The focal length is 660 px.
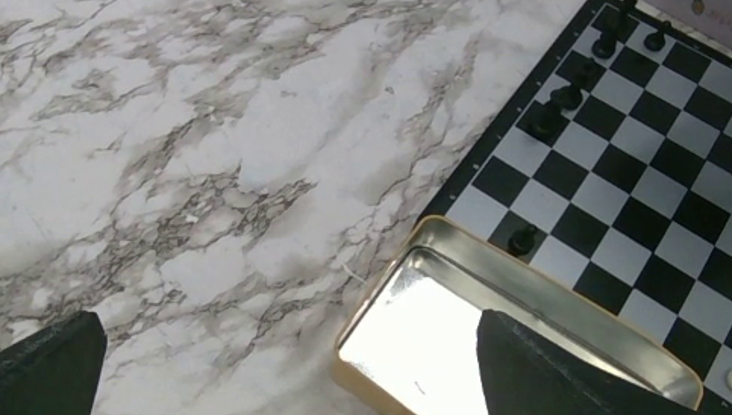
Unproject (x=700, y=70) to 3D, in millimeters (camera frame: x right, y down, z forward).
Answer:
(264, -108, 542)

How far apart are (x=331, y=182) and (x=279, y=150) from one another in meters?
0.047

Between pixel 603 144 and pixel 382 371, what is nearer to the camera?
pixel 382 371

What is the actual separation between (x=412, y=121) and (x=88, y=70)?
25.7 cm

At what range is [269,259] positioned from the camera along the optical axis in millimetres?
445

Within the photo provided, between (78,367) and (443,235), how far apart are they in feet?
1.072

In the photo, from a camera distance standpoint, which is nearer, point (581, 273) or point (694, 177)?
point (581, 273)

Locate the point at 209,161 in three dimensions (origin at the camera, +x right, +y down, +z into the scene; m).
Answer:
(-0.115, -0.034, 0.478)

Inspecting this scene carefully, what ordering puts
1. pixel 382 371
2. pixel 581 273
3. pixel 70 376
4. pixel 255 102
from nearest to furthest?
pixel 70 376 → pixel 382 371 → pixel 581 273 → pixel 255 102

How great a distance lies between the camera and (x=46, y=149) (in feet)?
1.539

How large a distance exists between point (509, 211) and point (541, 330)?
0.084 metres

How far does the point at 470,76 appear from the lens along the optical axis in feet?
1.765

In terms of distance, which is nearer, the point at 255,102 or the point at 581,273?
the point at 581,273

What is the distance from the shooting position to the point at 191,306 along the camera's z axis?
0.424 m

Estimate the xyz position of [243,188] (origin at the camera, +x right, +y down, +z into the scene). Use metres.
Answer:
(-0.089, -0.013, 0.469)

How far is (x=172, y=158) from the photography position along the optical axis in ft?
1.561

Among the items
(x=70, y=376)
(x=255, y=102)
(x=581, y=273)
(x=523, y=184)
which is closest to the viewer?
(x=70, y=376)

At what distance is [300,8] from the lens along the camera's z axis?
558 millimetres

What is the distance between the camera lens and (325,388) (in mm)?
407

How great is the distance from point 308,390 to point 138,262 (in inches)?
5.67

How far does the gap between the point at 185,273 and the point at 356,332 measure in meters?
0.122

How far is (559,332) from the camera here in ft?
1.425

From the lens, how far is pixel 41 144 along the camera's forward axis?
471mm
